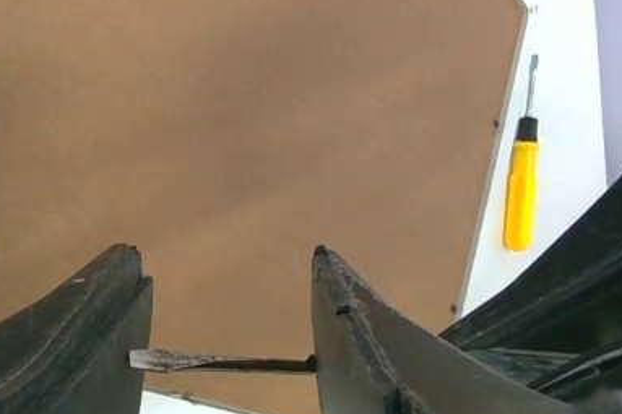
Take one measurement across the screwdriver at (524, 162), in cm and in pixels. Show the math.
Physical span ≈ 15.3 cm
Endpoints: (515, 251), (536, 55)
Span in pixels = √((536 − 515)² + (251 − 55)²) = 197 px
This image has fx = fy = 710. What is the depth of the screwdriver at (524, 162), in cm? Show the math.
Depth = focal length × physical span ÷ span in pixels = 710 × 15.3 ÷ 197 = 55.1 cm
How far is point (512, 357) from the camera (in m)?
0.167
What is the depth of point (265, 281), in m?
0.319
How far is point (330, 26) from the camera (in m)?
0.342
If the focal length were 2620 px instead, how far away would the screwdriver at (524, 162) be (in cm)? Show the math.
Depth = focal length × physical span ÷ span in pixels = 2620 × 15.3 ÷ 197 = 203.5 cm
